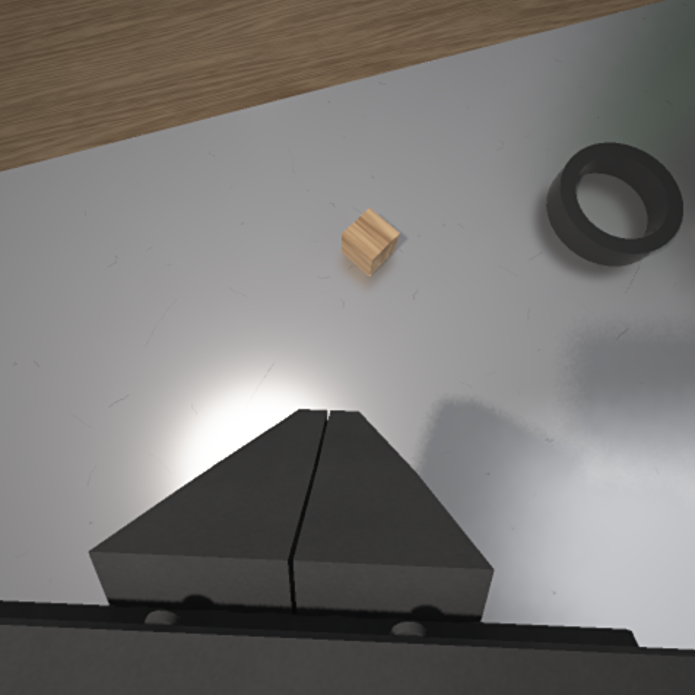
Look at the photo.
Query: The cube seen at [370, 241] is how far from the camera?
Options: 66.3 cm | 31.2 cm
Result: 31.2 cm
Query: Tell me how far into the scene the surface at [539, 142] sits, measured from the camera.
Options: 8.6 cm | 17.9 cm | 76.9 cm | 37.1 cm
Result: 37.1 cm
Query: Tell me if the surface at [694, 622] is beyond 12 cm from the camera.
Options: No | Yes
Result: Yes
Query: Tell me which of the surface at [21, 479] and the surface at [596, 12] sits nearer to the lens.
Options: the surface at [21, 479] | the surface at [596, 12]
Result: the surface at [21, 479]
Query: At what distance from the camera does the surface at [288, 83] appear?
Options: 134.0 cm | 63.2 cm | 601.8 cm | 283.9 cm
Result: 134.0 cm
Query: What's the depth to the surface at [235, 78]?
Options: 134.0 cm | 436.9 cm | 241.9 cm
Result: 134.0 cm
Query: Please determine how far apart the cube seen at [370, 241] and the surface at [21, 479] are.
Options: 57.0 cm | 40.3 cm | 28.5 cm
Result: 28.5 cm
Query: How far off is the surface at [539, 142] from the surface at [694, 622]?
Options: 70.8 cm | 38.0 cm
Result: 38.0 cm
